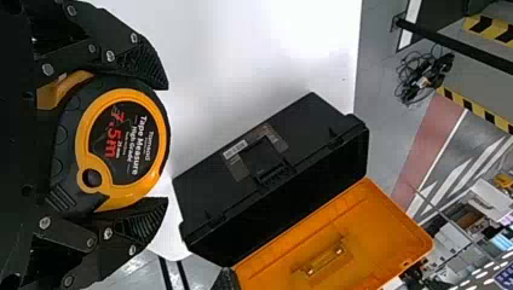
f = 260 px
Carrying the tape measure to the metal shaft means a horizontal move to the right in the frame.
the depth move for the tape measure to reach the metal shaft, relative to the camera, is farther
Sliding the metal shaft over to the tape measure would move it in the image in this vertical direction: down.
